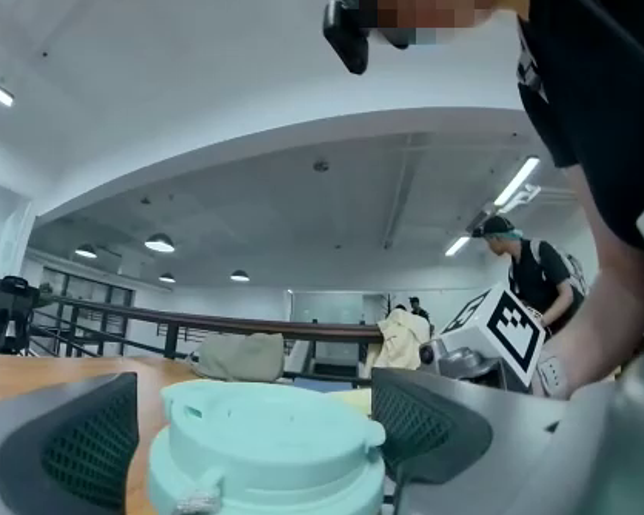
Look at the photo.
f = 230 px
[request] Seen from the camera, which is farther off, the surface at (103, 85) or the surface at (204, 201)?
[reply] The surface at (204, 201).
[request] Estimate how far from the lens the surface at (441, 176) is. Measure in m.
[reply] 3.61 meters.
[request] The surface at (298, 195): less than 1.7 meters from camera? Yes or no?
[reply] No.
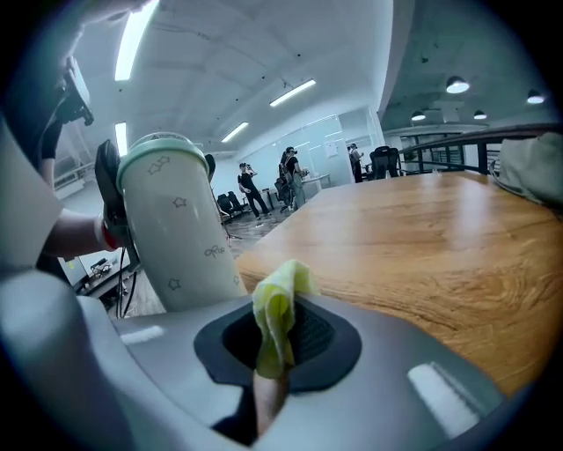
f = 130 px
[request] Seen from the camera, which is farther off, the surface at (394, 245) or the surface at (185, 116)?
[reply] The surface at (185, 116).
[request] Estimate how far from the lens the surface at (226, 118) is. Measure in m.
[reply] 3.49 meters.
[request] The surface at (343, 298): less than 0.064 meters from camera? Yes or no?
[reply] No.
